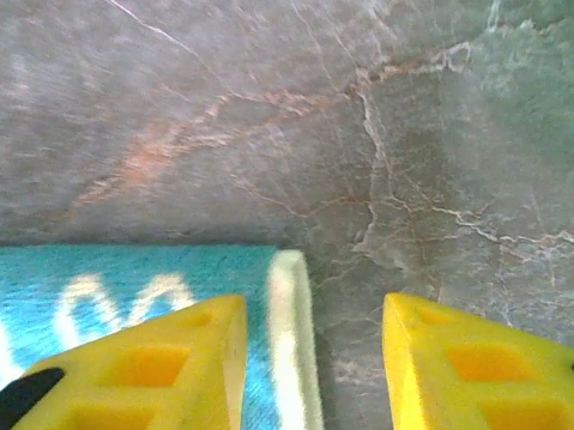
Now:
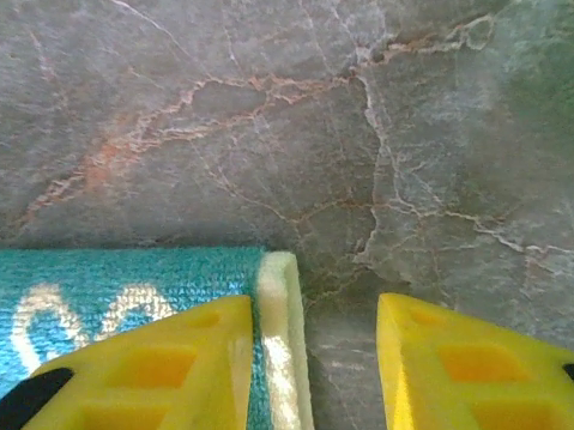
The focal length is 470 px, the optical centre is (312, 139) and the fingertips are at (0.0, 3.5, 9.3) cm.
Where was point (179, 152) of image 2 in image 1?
[204, 157]
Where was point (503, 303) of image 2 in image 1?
[481, 286]
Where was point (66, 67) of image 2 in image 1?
[107, 84]
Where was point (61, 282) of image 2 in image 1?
[100, 272]
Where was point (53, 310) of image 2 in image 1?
[93, 296]
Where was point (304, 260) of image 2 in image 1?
[311, 250]
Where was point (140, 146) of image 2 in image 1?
[171, 151]
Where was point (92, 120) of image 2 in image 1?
[129, 129]
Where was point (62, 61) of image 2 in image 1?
[105, 78]
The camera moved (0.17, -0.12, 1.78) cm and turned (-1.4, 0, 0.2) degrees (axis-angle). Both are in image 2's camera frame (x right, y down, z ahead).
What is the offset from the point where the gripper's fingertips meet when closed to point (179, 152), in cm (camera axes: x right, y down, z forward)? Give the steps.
In image 1: (204, 157)
Lens distortion: small
Corrected for the turn = (204, 157) rotated by (1.4, 0, -0.2) degrees = (204, 146)
Disparity in x = 204 - 179 = 25 px
Pixels from centre = 204 - 312 = -108 px
Depth = (focal length * move right - pixels from centre * move ahead) / disparity = (470 * 0.17 - (-108) * 1.78) / 25 = (79.9 - (-192.24)) / 25 = 272.14 / 25 = 10.9 cm
Right of the camera = (x - centre x) * depth / focal length = (179 - 312) * 10.9 / 470 = -3.1 cm
Down from the camera = (y - centre y) * depth / focal length = (152 - 139) * 10.9 / 470 = 0.3 cm
Offset = (right, down, depth) - fingertips = (-3.1, 0.3, 10.9) - (0.0, 3.5, 9.3) = (-3.1, -3.2, 1.6) cm
Would closing now pinch that exact spot? no
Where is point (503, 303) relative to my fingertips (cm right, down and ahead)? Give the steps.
In image 1: (481, 286)
Lens distortion: small
Corrected for the turn = (481, 286) rotated by (1.4, 0, -0.2) degrees = (480, 273)
Disparity in y = 273 - 303 = -30 px
Pixels from centre = 273 - 139 = 134 px
Depth = (focal length * move down - pixels from centre * move ahead) / disparity = (470 * (-0.12) - 134 * 1.78) / (-30) = (-56.4 - 238.52) / (-30) = -294.92 / (-30) = 9.8 cm
Right of the camera = (x - centre x) * depth / focal length = (503 - 312) * 9.8 / 470 = 4.0 cm
Down from the camera = (y - centre y) * depth / focal length = (303 - 139) * 9.8 / 470 = 3.4 cm
Offset = (right, down, depth) - fingertips = (4.0, 3.4, 9.8) - (0.0, 3.5, 9.3) = (4.0, -0.1, 0.5) cm
Would closing now pinch that exact spot? maybe
